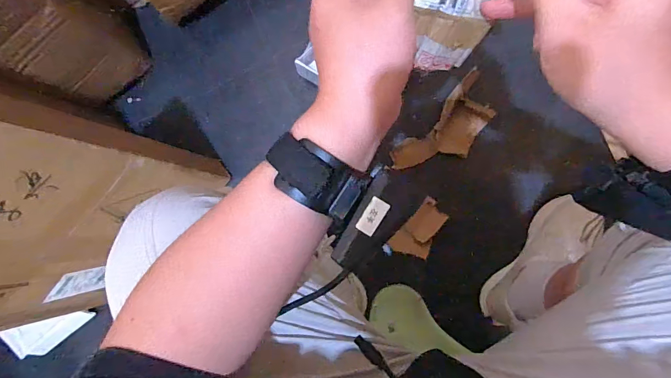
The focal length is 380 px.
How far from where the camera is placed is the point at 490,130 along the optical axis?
682 mm

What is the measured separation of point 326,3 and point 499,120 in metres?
0.531

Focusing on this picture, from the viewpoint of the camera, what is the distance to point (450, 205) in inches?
28.42

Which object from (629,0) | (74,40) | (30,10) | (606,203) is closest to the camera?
(629,0)

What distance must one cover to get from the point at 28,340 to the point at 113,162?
324 mm

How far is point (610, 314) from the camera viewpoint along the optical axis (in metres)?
0.337

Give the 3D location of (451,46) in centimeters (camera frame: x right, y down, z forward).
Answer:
(8.6, -10.5, 27.9)

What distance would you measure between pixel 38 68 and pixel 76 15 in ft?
0.409

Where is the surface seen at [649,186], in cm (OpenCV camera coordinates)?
(20.3, -0.2, 24.3)

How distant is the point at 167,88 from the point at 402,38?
732 mm

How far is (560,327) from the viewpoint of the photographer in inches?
15.60

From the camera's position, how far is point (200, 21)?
0.763 m

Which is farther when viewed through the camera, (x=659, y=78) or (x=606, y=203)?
(x=606, y=203)

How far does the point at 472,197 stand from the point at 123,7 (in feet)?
2.492

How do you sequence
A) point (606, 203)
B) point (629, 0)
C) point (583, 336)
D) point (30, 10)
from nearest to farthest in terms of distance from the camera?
point (629, 0), point (606, 203), point (583, 336), point (30, 10)

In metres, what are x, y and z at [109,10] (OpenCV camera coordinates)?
(-0.423, -0.334, 0.707)

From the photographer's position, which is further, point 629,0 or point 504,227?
point 504,227

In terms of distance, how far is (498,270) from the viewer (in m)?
0.691

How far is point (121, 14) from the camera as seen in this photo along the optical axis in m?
0.727

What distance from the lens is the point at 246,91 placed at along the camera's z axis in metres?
0.864

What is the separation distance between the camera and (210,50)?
2.629ft

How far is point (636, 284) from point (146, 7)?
863 mm

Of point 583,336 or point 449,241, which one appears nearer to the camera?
point 583,336
